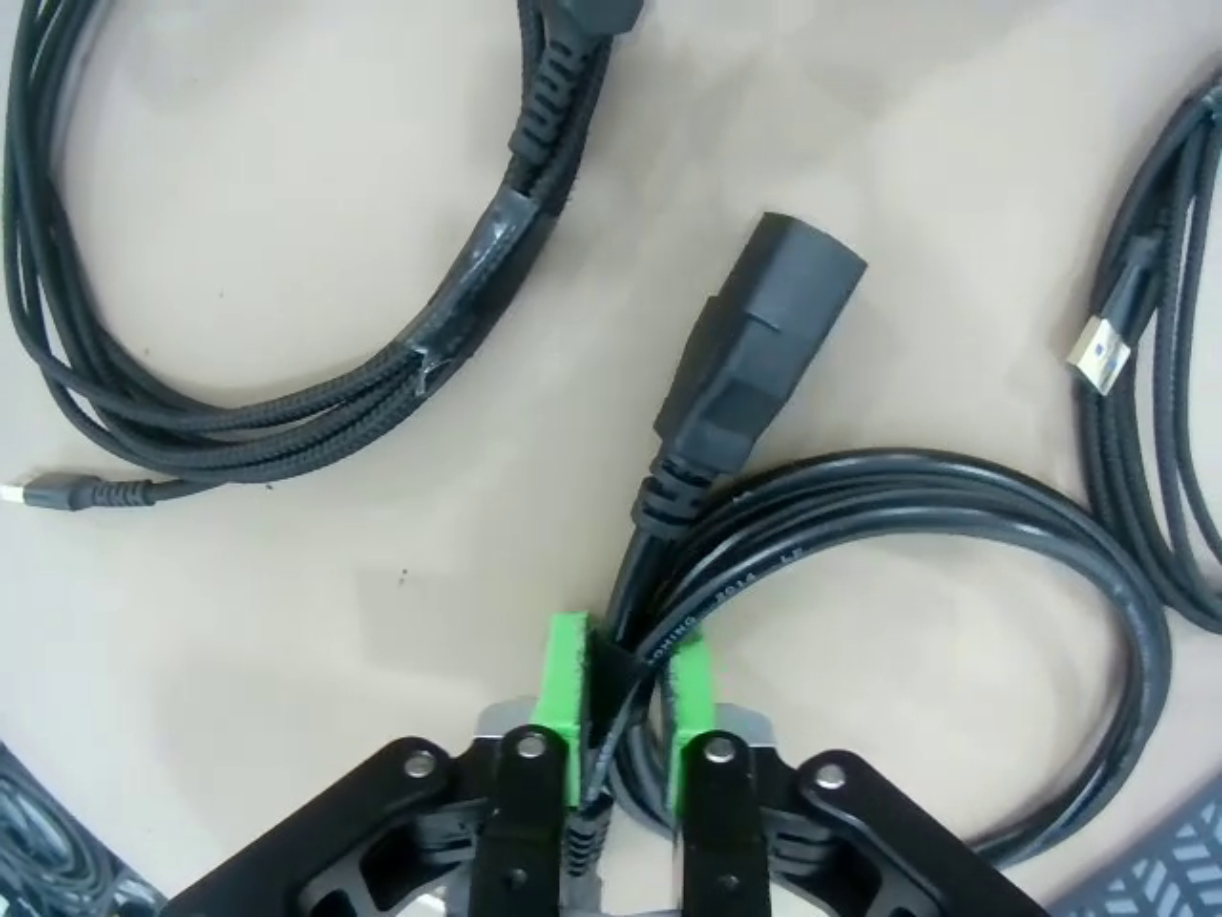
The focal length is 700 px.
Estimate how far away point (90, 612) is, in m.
0.164
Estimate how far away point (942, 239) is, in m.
0.120
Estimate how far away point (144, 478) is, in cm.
14.7
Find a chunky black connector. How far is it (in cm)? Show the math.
Pixel: (757, 335)
Edge pixels: (680, 463), (820, 233)
Size in the image = √((820 − 680)² + (463 − 233)²) = 269 px
Physical size ≈ 4.4 cm
Distance from the camera = focal length × physical size ÷ size in the image = 700 × 4.4 ÷ 269 = 11.4 cm
